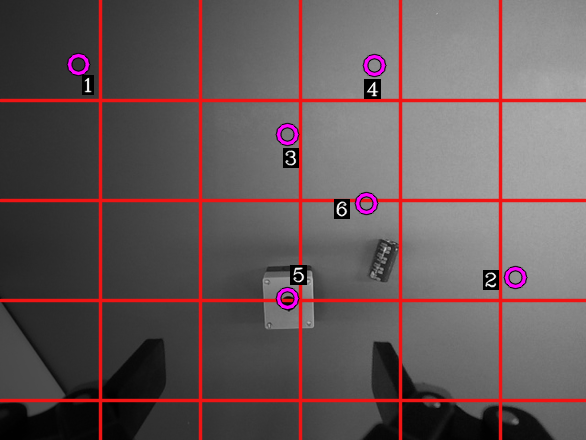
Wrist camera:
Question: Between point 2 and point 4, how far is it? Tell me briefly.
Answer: The distance from point 4 to point 2 is 39.7 cm.

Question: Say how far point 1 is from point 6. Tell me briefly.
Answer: distance from point 1 to point 6 is roughly 48.1 cm

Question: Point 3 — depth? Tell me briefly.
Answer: The photo places point 3 at a depth of 53.4 cm.

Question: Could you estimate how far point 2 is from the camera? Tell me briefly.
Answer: The range from the camera to point 2 is 56.2 cm.

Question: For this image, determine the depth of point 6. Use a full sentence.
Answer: Seen from the camera, point 6 lies at a depth of 54.8 cm.

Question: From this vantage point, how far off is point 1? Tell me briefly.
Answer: The range from the camera to point 1 is 52.4 cm.

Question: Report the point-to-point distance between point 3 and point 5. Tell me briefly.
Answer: Going straight from point 3 to point 5 covers 24.4 cm.

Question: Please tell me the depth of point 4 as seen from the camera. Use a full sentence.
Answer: As far as I can tell, point 4 is 51.6 cm from the camera.

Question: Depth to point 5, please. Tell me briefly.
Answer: The z-distance from the camera to point 5 is 51.9 cm.

